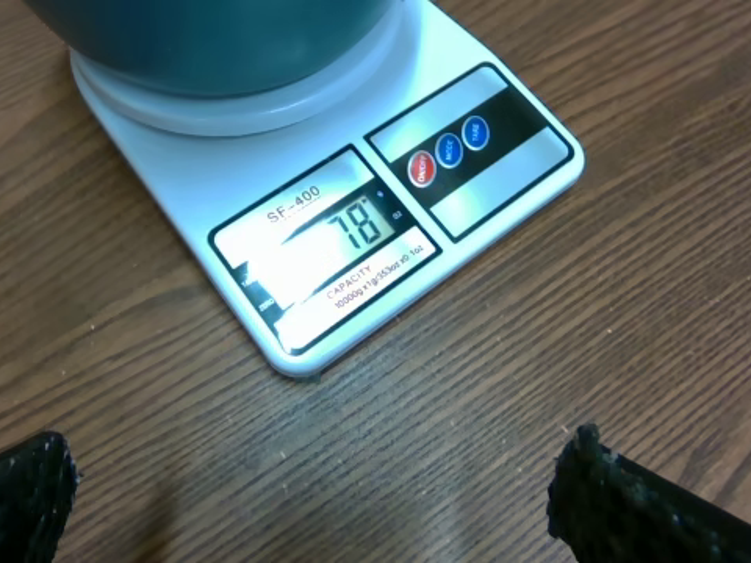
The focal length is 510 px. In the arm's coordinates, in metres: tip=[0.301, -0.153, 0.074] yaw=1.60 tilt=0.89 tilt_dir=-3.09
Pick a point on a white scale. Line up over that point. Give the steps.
White scale: pixel (340, 182)
Going straight down, the gripper lands at: (326, 486)
Error right in the image ≈ 0.005 m
Error up in the image ≈ 0.107 m
Image right, in the arm's axes = (cos(yaw), sin(yaw)) = (cos(1.60), sin(1.60)) = (-0.029, 1.000)
Image up, in the arm's axes = (-sin(yaw), cos(yaw)) = (-1.000, -0.029)
Move = error right × image right + error up × image up = 0.005 × (-0.029, 1.000) + 0.107 × (-1.000, -0.029) = (-0.107, 0.002) m
Goal = tip + move = (0.301, -0.153) + (-0.107, 0.002) = (0.194, -0.151) m
Length of the move = √((-0.107)² + 0.002²) = 0.107 m
Lined up already (within 0.02 m)? 0.107 ≥ 0.02, so no
